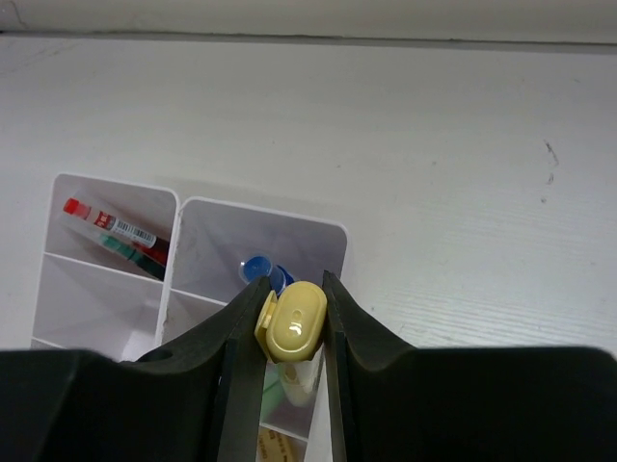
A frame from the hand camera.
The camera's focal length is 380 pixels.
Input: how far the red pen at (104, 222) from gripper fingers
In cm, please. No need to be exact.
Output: 16 centimetres.
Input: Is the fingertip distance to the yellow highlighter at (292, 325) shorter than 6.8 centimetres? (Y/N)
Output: Y.
